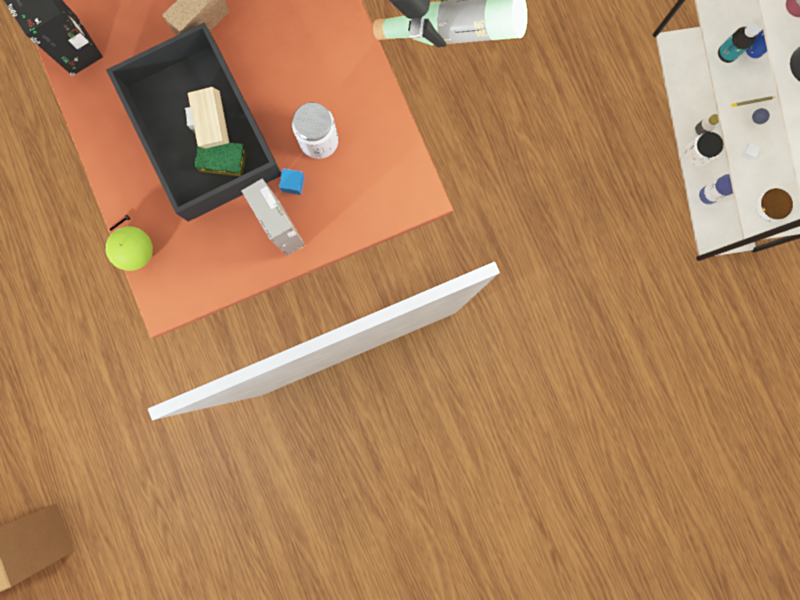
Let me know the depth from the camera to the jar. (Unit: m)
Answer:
About 1.25 m.
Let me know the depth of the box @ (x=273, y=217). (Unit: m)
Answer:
About 1.16 m.
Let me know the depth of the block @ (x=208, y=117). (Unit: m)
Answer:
About 1.28 m.
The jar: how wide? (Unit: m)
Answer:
About 0.07 m.
